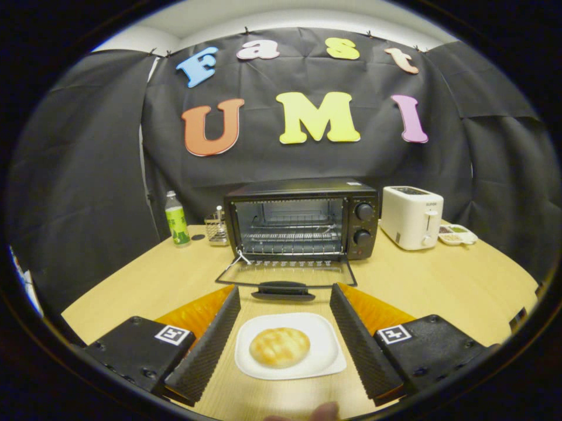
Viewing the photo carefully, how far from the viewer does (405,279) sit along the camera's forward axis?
0.29 metres

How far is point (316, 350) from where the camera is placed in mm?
177

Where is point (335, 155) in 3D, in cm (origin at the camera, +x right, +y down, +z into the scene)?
(21.7, -25.7, 72.9)

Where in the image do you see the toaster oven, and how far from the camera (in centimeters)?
(302, 219), 60.7 centimeters

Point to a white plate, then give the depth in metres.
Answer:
(328, 356), 0.162 metres

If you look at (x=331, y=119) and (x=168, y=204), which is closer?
(x=168, y=204)

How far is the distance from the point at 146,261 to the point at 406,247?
0.75 metres

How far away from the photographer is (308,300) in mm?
278

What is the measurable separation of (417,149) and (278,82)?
74.8cm

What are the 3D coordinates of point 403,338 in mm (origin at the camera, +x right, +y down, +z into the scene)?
(53, 63, 51)

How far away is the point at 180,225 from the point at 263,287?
0.40 meters

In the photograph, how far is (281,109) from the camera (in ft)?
2.42

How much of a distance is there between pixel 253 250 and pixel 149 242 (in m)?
0.71

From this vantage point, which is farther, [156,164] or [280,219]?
[156,164]

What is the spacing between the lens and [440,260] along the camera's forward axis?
31.9 cm

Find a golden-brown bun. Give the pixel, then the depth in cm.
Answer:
(280,347), 15.4 cm

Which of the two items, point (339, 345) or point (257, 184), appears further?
point (257, 184)

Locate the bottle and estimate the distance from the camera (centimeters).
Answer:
(177, 220), 54.1 centimeters

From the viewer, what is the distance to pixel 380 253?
415 millimetres

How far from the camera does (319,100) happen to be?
71.8cm

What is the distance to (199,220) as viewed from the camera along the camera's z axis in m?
0.84
